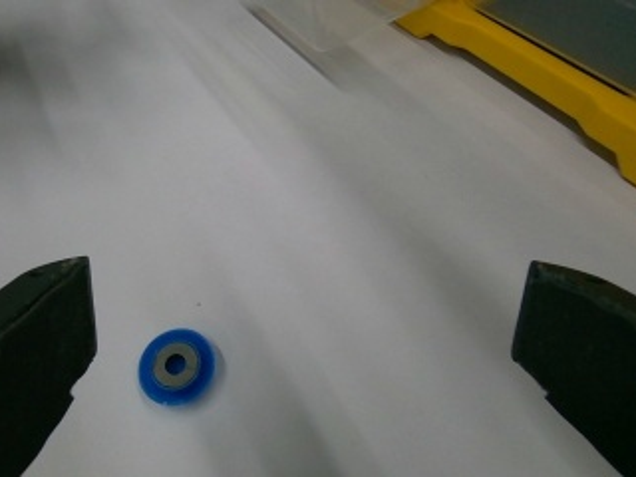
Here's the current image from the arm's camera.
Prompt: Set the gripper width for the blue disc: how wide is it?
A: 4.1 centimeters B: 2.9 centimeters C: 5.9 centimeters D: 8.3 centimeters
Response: B

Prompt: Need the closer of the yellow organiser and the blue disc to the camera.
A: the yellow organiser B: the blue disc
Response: B

